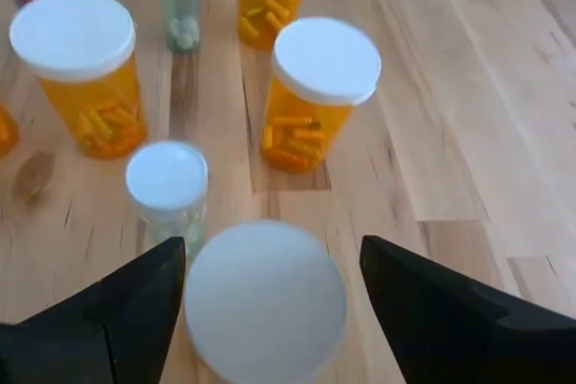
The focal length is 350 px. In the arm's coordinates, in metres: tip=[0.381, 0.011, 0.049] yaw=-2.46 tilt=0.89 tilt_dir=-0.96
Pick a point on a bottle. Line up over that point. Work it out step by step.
Bottle: pixel (166, 175)
Spot straight below the gripper: (256, 296)
Offset right in the picture ≈ -0.036 m
Offset up in the picture ≈ 0.022 m
Picture right, in the arm's axes = (cos(yaw), sin(yaw)) = (cos(-2.46), sin(-2.46)) = (-0.777, -0.630)
Picture up, in the arm's axes = (-sin(yaw), cos(yaw)) = (0.630, -0.777)
Move = offset right × picture right + offset up × picture up = -0.036 × (-0.777, -0.630) + 0.022 × (0.630, -0.777) = (0.042, 0.006) m
New position = tip + move = (0.381, 0.011) + (0.042, 0.006) = (0.423, 0.017) m
Distance to move = √(0.042² + 0.006²) = 0.042 m
Lined up before moving (within 0.02 m)? 0.042 ≥ 0.02, so no
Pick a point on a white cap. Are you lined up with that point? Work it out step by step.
White cap: pixel (327, 58)
Spot straight below the gripper: (256, 296)
Offset right in the picture ≈ 0.022 m
Offset up in the picture ≈ 0.079 m
Picture right, in the arm's axes = (cos(yaw), sin(yaw)) = (cos(-2.46), sin(-2.46)) = (-0.777, -0.630)
Picture up, in the arm's axes = (-sin(yaw), cos(yaw)) = (0.630, -0.777)
Move = offset right × picture right + offset up × picture up = 0.022 × (-0.777, -0.630) + 0.079 × (0.630, -0.777) = (0.033, -0.075) m
New position = tip + move = (0.381, 0.011) + (0.033, -0.075) = (0.414, -0.064) m
Distance to move = √(0.033² + (-0.075)²) = 0.082 m
Lined up (within 0.02 m)? 0.082 ≥ 0.02, so no
